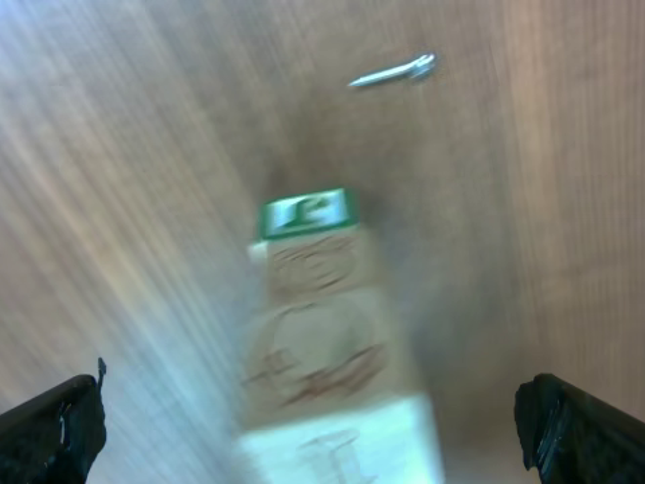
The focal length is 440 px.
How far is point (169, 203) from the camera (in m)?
0.147
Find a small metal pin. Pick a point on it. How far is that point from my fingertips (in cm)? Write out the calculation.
Where the fingertips would meet: pixel (313, 398), depth ≈ 9.5 cm
Small metal pin: pixel (419, 66), depth ≈ 13.1 cm
Ahead = object depth − fingertip depth = 13.1 − 9.5 = 3.6 cm
Right of the fingertips ≈ 3.2 cm
Down from the fingertips ≈ -8.7 cm
Total distance = √(ahead² + right² + down²) = √(3.6² + 3.2² + (-8.7)²) = 9.9 cm
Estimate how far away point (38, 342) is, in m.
0.173
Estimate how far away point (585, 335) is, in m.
0.190
